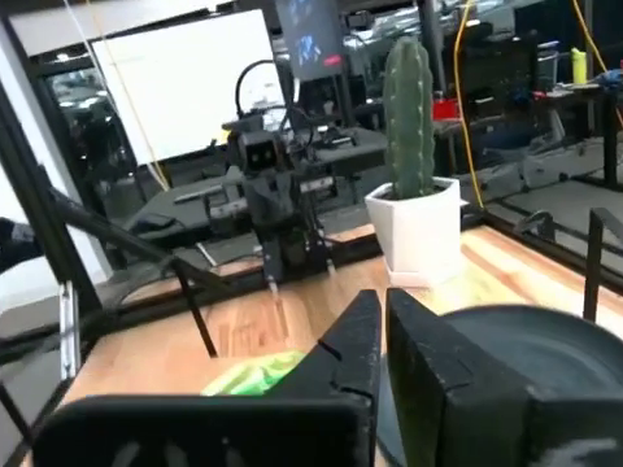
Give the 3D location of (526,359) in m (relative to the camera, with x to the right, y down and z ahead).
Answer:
(0.189, 0.112, 0.354)

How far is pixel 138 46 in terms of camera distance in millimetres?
3292

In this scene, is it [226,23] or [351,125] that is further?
[226,23]

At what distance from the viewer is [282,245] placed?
767mm

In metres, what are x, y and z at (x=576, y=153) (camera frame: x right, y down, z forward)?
(2.431, -0.732, 3.639)

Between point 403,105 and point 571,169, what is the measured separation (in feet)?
11.836

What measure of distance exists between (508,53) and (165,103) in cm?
252.7

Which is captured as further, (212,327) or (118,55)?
(118,55)

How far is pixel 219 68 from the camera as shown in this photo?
3.353 metres

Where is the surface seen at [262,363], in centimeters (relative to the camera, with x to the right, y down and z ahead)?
(-5.0, 13.8, 44.7)

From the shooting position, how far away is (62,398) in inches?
23.50

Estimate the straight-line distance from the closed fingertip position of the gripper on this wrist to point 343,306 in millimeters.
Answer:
540

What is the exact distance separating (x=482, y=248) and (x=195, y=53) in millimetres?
3211

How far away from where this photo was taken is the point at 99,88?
3398 millimetres

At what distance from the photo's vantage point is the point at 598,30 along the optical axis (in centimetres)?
351.2

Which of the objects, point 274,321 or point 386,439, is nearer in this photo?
point 386,439

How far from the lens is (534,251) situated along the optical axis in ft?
2.143

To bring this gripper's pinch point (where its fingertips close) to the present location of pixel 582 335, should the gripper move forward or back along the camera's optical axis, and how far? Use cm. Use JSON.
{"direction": "forward", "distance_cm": 22.1}

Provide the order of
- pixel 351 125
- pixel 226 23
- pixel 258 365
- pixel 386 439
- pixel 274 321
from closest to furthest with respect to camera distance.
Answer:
1. pixel 386 439
2. pixel 258 365
3. pixel 274 321
4. pixel 351 125
5. pixel 226 23

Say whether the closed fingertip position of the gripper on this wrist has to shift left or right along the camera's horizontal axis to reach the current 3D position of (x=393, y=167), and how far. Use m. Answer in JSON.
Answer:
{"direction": "right", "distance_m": 0.104}

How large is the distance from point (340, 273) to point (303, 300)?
9.7cm

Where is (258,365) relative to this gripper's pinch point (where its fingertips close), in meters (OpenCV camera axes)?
(-0.074, 0.121, 0.340)

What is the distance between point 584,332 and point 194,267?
2.036 ft

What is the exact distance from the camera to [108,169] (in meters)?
3.565

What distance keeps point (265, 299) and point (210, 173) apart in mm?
3028

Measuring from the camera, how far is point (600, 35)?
352.1 centimetres

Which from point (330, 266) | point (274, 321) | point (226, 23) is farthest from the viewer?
point (226, 23)
